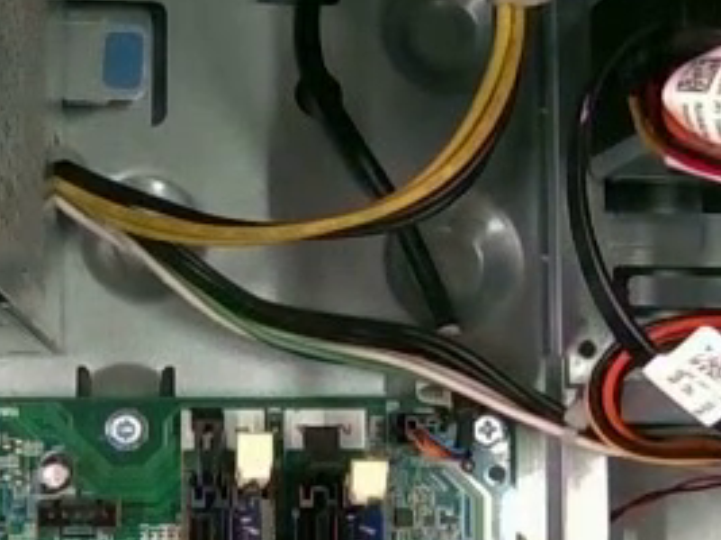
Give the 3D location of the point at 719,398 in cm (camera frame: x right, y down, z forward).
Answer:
(5.0, 1.8, 15.8)

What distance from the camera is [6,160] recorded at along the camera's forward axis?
5.00 inches

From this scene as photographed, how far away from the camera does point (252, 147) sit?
0.753 feet

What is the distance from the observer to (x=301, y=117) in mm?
232

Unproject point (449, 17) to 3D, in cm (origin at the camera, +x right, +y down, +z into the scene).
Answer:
(1.8, -5.4, 24.3)

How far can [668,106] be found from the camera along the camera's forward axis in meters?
0.182

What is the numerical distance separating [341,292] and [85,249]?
54 mm

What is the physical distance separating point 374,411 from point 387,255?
0.035m

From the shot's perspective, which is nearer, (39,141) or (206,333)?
(39,141)

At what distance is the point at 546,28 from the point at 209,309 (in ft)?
0.322

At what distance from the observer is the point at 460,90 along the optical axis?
0.241 metres

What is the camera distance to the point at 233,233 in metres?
0.185

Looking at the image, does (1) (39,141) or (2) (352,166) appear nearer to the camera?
(1) (39,141)

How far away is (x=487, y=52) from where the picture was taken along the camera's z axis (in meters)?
0.243

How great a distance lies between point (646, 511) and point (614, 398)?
5.3 centimetres

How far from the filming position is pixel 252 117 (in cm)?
23.0

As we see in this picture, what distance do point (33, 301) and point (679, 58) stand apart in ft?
0.356

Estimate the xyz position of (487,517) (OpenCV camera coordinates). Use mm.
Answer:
(25, 50, 218)

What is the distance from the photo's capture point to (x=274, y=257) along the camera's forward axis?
0.743 feet

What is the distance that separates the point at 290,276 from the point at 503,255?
46 mm

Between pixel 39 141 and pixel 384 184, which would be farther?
pixel 384 184
